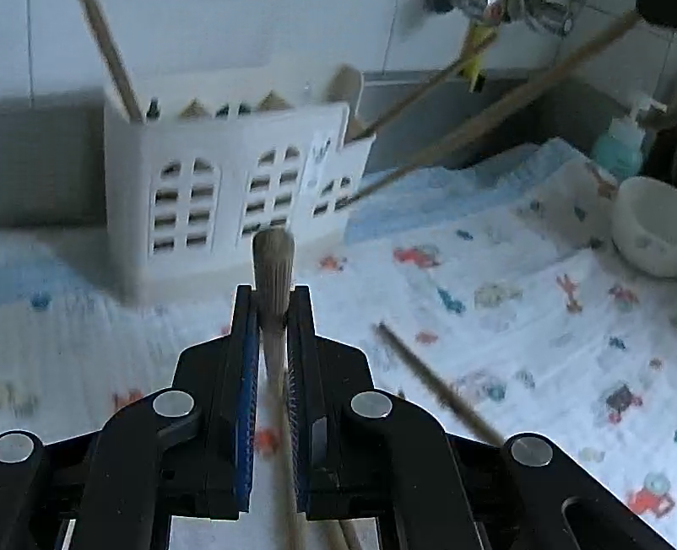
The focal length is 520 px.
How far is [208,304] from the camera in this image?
0.36 meters

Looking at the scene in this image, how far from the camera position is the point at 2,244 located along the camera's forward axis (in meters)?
0.32

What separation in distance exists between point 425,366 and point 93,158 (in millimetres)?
281

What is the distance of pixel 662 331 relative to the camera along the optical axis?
422mm

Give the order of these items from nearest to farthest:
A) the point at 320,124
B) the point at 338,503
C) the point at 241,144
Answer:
the point at 338,503, the point at 241,144, the point at 320,124

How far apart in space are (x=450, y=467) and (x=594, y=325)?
0.40 meters

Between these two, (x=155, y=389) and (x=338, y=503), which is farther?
(x=155, y=389)

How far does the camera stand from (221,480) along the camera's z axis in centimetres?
7.3

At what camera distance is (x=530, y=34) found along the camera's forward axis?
57.6cm

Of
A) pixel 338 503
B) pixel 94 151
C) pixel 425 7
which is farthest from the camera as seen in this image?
pixel 425 7

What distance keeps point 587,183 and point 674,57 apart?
212mm

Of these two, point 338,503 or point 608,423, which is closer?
point 338,503

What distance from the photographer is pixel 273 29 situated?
1.275 ft

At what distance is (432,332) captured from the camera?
381 mm

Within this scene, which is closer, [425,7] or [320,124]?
[320,124]

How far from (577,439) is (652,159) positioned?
1.352 ft

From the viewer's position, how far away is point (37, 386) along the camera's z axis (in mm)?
268

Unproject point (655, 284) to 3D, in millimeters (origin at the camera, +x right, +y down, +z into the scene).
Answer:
(337, 27, 482)

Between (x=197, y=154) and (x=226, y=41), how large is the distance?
0.491 ft

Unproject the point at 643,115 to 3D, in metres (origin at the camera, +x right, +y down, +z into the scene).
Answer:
(0.368, -0.167, 0.520)

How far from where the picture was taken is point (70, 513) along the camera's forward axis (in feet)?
0.22

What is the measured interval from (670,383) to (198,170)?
0.41m

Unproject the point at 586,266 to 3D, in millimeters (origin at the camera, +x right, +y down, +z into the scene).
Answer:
(246, 2, 478)
